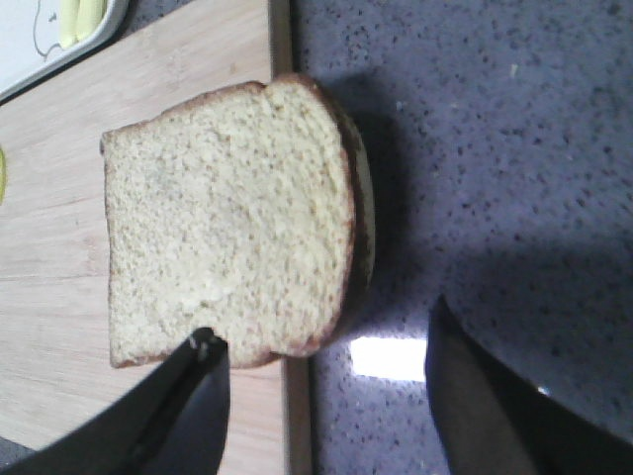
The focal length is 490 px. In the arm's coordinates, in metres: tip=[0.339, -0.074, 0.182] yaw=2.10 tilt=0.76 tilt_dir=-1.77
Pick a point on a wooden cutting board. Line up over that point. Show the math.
Wooden cutting board: at (212, 45)
Going straight down, the gripper lands at: (444, 331)
Offset right in the image ≈ -0.101 m
Offset up in the image ≈ 0.133 m
Image right, in the arm's axes = (cos(yaw), sin(yaw)) = (cos(2.10), sin(2.10)) = (-0.505, 0.863)
Image up, in the arm's axes = (-sin(yaw), cos(yaw)) = (-0.863, -0.505)
Move = offset right * image right + offset up * image up = -0.101 * (-0.505, 0.863) + 0.133 * (-0.863, -0.505) = (-0.064, -0.154) m
New position = tip + move = (0.339, -0.074) + (-0.064, -0.154) = (0.275, -0.228) m
Length of the move = sqrt((-0.064)^2 + (-0.154)^2) = 0.167 m
Lined up to begin with (within 0.02 m)? 0.167 >= 0.02, so no
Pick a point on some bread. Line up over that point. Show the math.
Bread: at (240, 202)
Going straight down, the gripper lands at: (444, 331)
Offset right in the image ≈ -0.069 m
Offset up in the image ≈ 0.052 m
Image right, in the arm's axes = (cos(yaw), sin(yaw)) = (cos(2.10), sin(2.10)) = (-0.505, 0.863)
Image up, in the arm's axes = (-sin(yaw), cos(yaw)) = (-0.863, -0.505)
Move = offset right * image right + offset up * image up = -0.069 * (-0.505, 0.863) + 0.052 * (-0.863, -0.505) = (-0.010, -0.086) m
New position = tip + move = (0.339, -0.074) + (-0.010, -0.086) = (0.329, -0.160) m
Length of the move = sqrt((-0.010)^2 + (-0.086)^2) = 0.087 m
Lined up to begin with (within 0.02 m)? 0.087 >= 0.02, so no
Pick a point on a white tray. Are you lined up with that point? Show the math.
White tray: at (32, 53)
Going straight down, the gripper lands at: (444, 331)
Offset right in the image ≈ -0.304 m
Offset up in the image ≈ 0.194 m
Image right, in the arm's axes = (cos(yaw), sin(yaw)) = (cos(2.10), sin(2.10)) = (-0.505, 0.863)
Image up, in the arm's axes = (-sin(yaw), cos(yaw)) = (-0.863, -0.505)
Move = offset right * image right + offset up * image up = -0.304 * (-0.505, 0.863) + 0.194 * (-0.863, -0.505) = (-0.014, -0.360) m
New position = tip + move = (0.339, -0.074) + (-0.014, -0.360) = (0.325, -0.434) m
Length of the move = sqrt((-0.014)^2 + (-0.360)^2) = 0.360 m
Lined up (within 0.02 m)? 0.360 >= 0.02, so no
